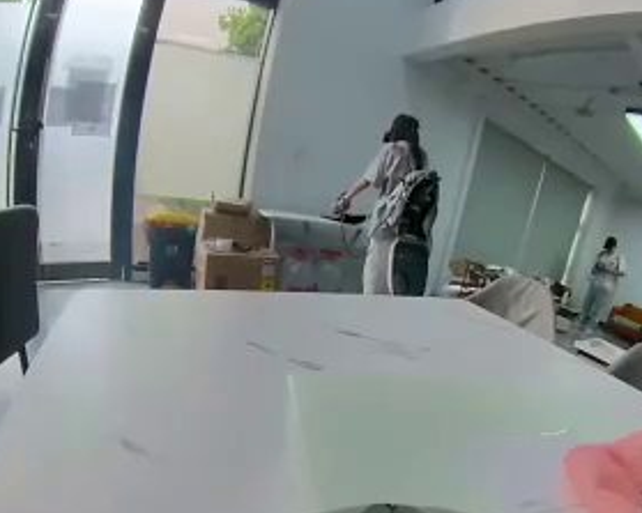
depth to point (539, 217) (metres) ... 4.74
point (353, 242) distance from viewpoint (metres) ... 2.88
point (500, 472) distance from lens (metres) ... 0.20
